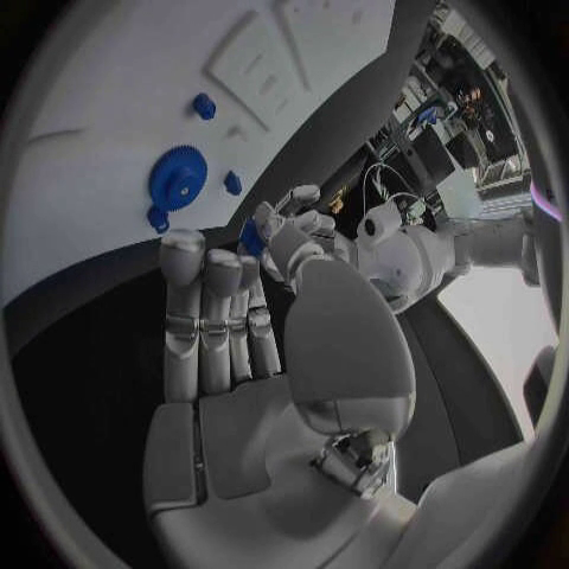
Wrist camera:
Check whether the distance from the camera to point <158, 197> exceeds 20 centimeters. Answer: No
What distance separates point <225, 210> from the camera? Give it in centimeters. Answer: 25.8
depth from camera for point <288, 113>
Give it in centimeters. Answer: 15.7
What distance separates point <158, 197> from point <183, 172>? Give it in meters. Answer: 0.031
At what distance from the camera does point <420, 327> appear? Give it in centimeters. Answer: 179.1
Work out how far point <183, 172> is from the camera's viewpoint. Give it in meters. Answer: 0.114
